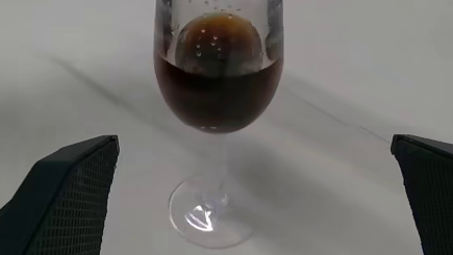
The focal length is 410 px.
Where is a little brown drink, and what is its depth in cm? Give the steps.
Pixel: (220, 83)
Edge pixels: (180, 32), (256, 116)
Span in pixels = sqrt((256 - 180)^2 + (116 - 32)^2) = 113 px
Actual span ≈ 6.1 cm
Distance from the camera = focal length * actual span / span in pixels = 410 * 6.1 / 113 = 22.1 cm
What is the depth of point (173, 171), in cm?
33.4
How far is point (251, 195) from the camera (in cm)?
31.5
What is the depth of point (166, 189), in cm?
31.9
